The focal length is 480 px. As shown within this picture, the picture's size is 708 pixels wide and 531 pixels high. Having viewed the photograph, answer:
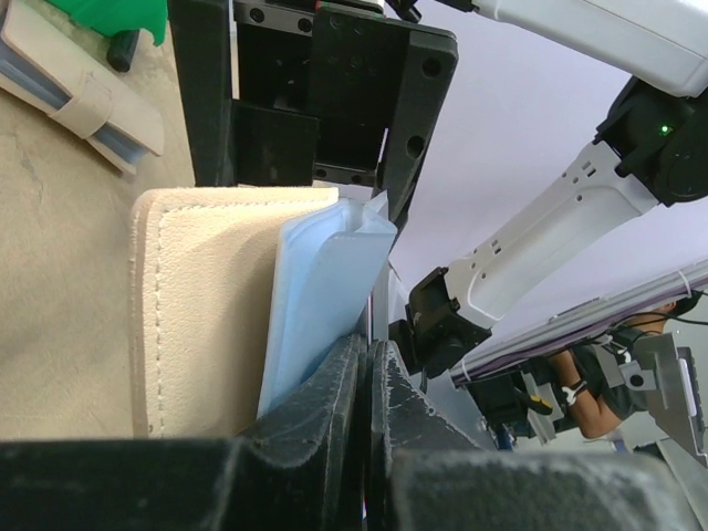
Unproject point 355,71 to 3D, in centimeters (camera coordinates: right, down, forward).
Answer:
(0.1, -8.5, 20.9)

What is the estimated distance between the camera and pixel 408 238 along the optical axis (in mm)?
797

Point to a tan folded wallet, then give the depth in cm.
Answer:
(68, 83), 29.2 cm

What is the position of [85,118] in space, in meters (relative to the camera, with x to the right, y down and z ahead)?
(-0.164, -0.090, 0.306)

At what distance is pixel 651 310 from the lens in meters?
0.752

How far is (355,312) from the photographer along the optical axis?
0.135 metres

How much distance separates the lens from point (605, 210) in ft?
1.252

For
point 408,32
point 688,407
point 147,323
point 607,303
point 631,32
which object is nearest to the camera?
point 147,323

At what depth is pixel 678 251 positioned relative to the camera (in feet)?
2.339

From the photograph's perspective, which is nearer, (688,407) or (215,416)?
(215,416)

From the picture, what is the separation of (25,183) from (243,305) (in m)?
0.242

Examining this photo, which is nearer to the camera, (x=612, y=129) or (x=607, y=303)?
(x=612, y=129)

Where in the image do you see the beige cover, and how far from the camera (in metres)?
(204,310), 0.098 metres

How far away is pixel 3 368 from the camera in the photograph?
228mm

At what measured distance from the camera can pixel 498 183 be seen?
2.380ft

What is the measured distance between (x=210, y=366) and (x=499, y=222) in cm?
71.0

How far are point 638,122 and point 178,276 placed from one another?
377 mm

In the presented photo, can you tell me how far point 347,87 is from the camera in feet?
0.701

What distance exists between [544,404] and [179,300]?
0.990 m
